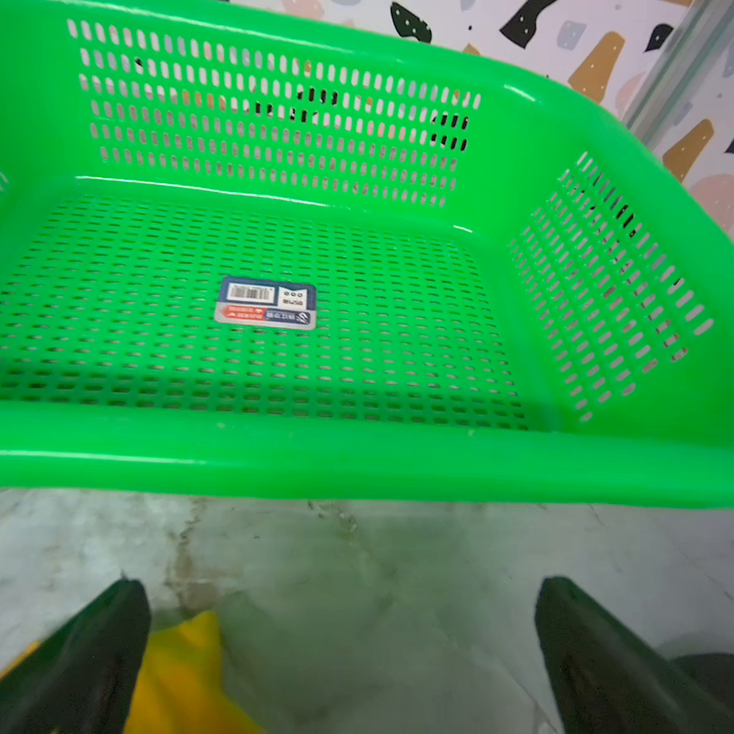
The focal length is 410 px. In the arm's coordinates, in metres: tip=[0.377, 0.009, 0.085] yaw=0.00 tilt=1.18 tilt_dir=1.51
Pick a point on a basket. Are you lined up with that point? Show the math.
Basket: pixel (276, 450)
Going straight down, the gripper lands at: (317, 652)
Offset right in the picture ≈ -0.019 m
Offset up in the picture ≈ 0.019 m
Picture right, in the arm's axes = (cos(yaw), sin(yaw)) = (cos(0.00), sin(0.00)) = (1.000, 0.000)
Picture up, in the arm's axes = (-sin(yaw), cos(yaw)) = (0.000, 1.000)
Move = offset right × picture right + offset up × picture up = -0.019 × (1.000, 0.000) + 0.019 × (0.000, 1.000) = (-0.019, 0.019) m
Goal = tip + move = (0.377, 0.009) + (-0.019, 0.019) = (0.358, 0.028) m
Length of the move = √((-0.019)² + 0.019²) = 0.027 m
Lined up (within 0.02 m)? 0.027 ≥ 0.02, so no
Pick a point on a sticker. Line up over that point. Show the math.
Sticker: pixel (266, 301)
Going straight down, the gripper lands at: (317, 652)
Offset right in the picture ≈ -0.039 m
Offset up in the picture ≈ 0.155 m
Picture right, in the arm's axes = (cos(yaw), sin(yaw)) = (cos(0.00), sin(0.00)) = (1.000, 0.000)
Picture up, in the arm's axes = (-sin(yaw), cos(yaw)) = (0.000, 1.000)
Move = offset right × picture right + offset up × picture up = -0.039 × (1.000, 0.000) + 0.155 × (0.000, 1.000) = (-0.039, 0.155) m
Goal = tip + move = (0.377, 0.009) + (-0.039, 0.155) = (0.338, 0.164) m
Length of the move = √((-0.039)² + 0.155²) = 0.160 m
Lined up to begin with (within 0.02 m)? 0.160 ≥ 0.02, so no
